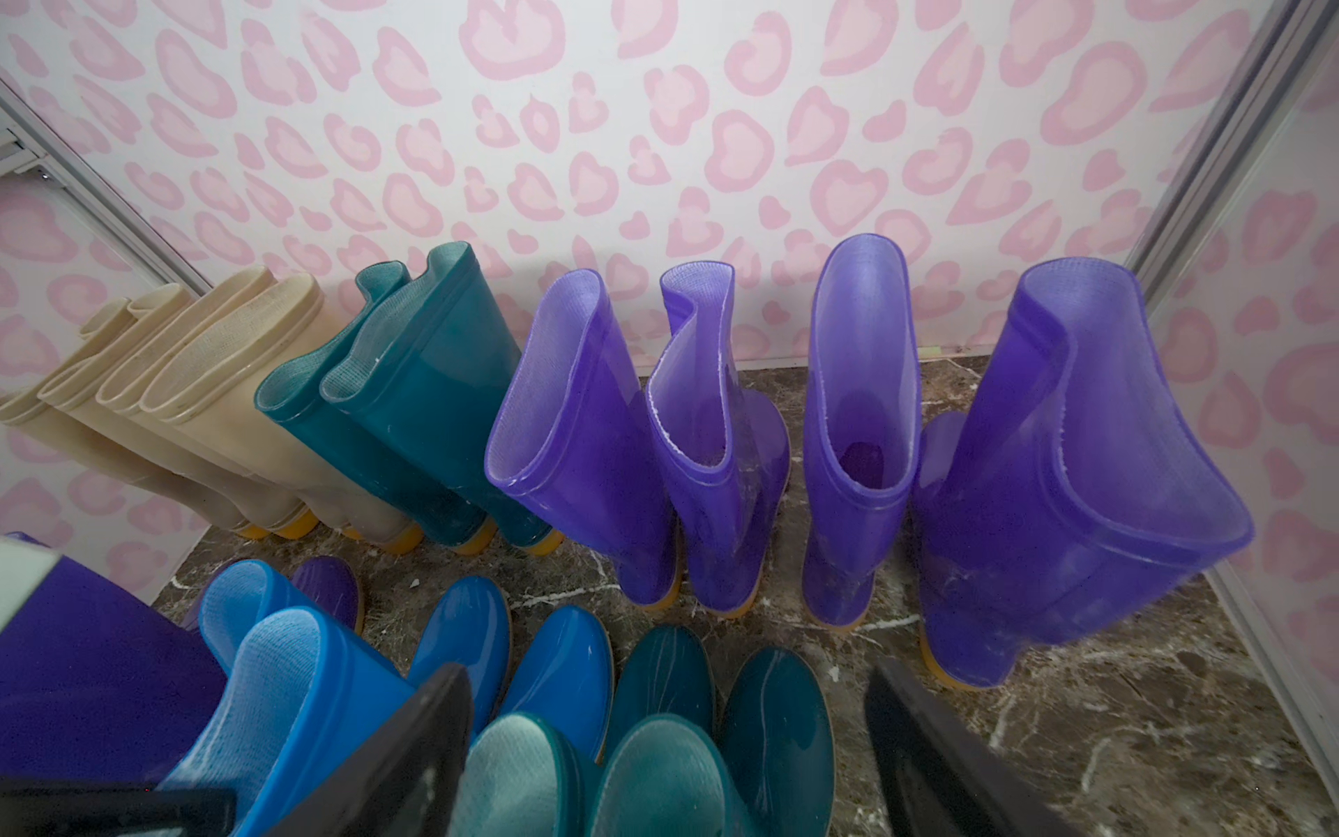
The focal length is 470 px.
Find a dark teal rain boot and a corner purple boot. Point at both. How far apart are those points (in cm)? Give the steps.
Dark teal rain boot: pixel (420, 379), depth ≈ 34.0 cm
Corner purple boot: pixel (718, 507), depth ≈ 24.9 cm
Gap across the image ≈ 21.8 cm
Depth gap = 34.0 - 24.9 = 9.1 cm
Straight-line distance = √(gap across the image² + depth gap²) = √(21.8² + 9.1²) = 23.6 cm
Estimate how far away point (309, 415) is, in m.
0.331
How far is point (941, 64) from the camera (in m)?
0.398
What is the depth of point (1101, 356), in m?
0.206
